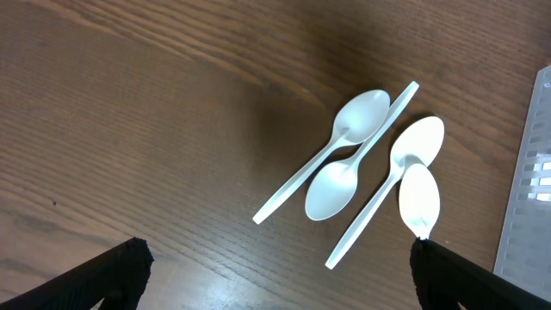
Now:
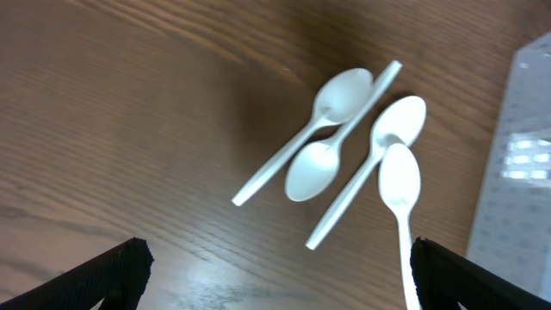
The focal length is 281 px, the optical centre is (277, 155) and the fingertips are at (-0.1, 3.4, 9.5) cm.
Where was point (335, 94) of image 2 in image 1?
[353, 115]
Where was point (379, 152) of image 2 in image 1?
[398, 172]
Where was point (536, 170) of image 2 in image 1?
out of view
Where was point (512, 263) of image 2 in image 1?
[541, 289]
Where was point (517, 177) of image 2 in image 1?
[545, 200]
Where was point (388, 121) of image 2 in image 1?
[407, 142]
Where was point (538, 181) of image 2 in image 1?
out of view
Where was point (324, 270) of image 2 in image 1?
[343, 291]
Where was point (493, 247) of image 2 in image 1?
[521, 272]
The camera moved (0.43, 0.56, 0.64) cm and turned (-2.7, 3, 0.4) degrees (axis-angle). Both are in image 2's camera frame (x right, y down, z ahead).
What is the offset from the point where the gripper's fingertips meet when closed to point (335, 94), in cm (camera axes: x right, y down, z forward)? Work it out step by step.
Match in image 1: (353, 115)
Lens distortion: small
Without the rotation = (353, 115) rotated by (2.7, -3, -0.4) degrees = (338, 102)
Shift in y = 102 - 94 = 8 px, too small to triangulate
Depth ~ 25.4 cm
Right of the camera = (x - centre x) * depth / focal length = (335 - 277) * 25.4 / 281 = 5.2 cm
Down from the camera = (y - centre y) * depth / focal length = (94 - 155) * 25.4 / 281 = -5.5 cm
From the fingertips = (right, down, depth) - fingertips = (5.2, -5.5, 25.4) - (-0.1, 3.4, 9.5) = (5.3, -8.9, 15.9) cm
Between the fingers? no
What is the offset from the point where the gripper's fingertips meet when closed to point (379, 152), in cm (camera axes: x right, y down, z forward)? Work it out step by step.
Match in image 1: (398, 172)
Lens distortion: small
Without the rotation = (398, 172) rotated by (2.7, -3, -0.4) degrees = (381, 158)
Shift in y = 158 - 152 = 6 px, too small to triangulate
Depth ~ 25.7 cm
Right of the camera = (x - centre x) * depth / focal length = (379 - 277) * 25.7 / 281 = 9.3 cm
Down from the camera = (y - centre y) * depth / focal length = (152 - 155) * 25.7 / 281 = -0.3 cm
From the fingertips = (right, down, depth) - fingertips = (9.3, -0.3, 25.7) - (-0.1, 3.4, 9.5) = (9.4, -3.7, 16.2) cm
Between the fingers? no
